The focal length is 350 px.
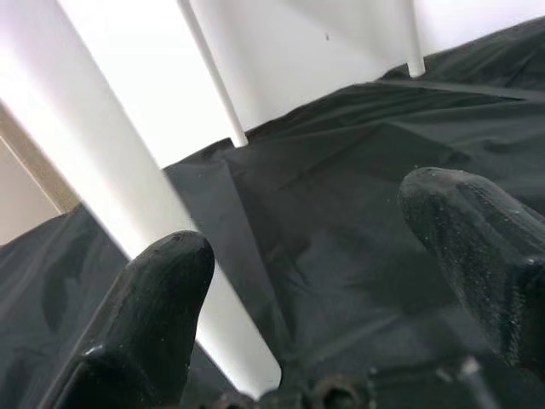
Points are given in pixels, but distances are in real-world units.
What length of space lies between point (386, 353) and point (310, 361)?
0.128 ft

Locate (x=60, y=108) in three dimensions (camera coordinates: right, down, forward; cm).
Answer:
(-6.8, -3.0, 11.0)

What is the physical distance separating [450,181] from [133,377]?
0.254 ft

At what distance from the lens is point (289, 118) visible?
0.638m

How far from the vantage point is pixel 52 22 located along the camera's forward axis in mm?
106

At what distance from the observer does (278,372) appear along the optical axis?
0.628 feet

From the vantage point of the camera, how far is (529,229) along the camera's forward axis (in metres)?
0.063

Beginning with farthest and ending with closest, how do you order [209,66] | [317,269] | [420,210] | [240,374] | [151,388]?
[209,66]
[317,269]
[240,374]
[420,210]
[151,388]

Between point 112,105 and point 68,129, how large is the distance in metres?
0.017

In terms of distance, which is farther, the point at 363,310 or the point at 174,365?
the point at 363,310

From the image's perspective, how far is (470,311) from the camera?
0.076 m

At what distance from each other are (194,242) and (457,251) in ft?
0.208

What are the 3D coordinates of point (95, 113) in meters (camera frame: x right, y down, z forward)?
(-0.060, -0.030, 0.117)

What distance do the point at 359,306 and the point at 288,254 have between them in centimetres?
7.0

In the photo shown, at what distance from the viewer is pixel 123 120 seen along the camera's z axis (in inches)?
4.92

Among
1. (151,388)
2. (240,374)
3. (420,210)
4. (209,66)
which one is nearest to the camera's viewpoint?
(151,388)

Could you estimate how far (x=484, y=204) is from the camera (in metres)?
0.071

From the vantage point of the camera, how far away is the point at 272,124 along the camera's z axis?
0.614m

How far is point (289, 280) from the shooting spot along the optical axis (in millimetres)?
232

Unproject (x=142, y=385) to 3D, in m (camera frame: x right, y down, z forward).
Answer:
(-0.024, 0.033, 0.064)

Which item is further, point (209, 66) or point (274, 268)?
point (209, 66)

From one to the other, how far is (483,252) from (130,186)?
0.364 feet

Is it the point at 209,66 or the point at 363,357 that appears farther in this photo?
the point at 209,66
